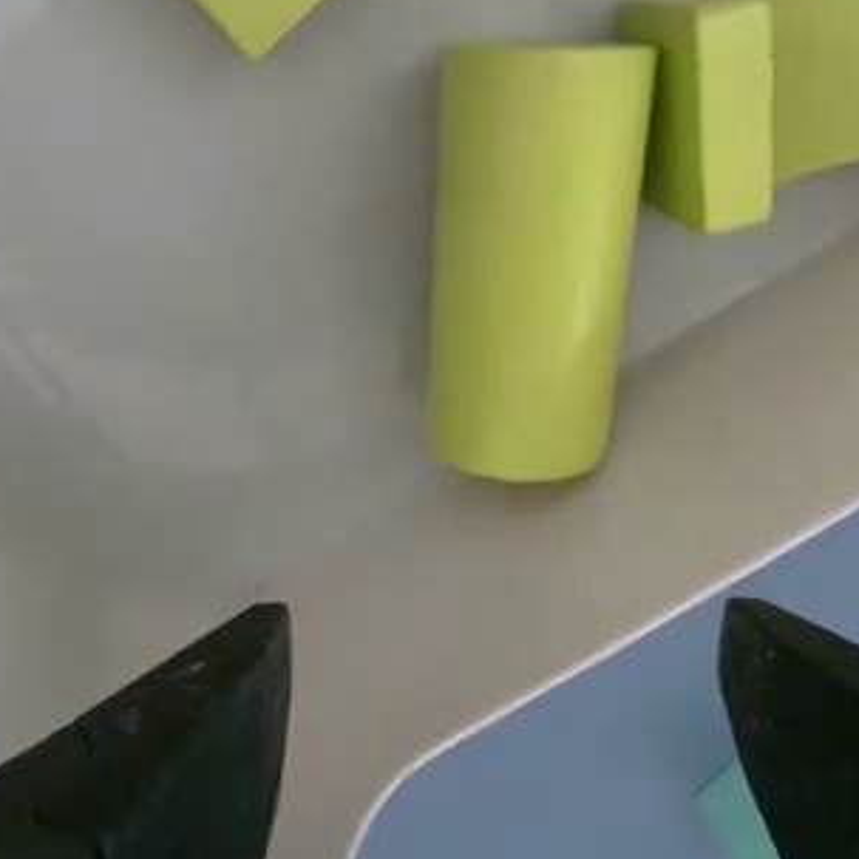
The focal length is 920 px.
[request] Does the yellow-green block at (x=542, y=106) measure less than 1 cm from side to side? (yes/no)
[reply] No
[request] Give me the longest visible dimension of the yellow-green block at (x=542, y=106). I need it in centimetres. Just the number.
[reply] 6.0
[request] What is the distance between the camera and the yellow-green block at (x=542, y=106) (centimetres)? Just the number.
[reply] 11.7
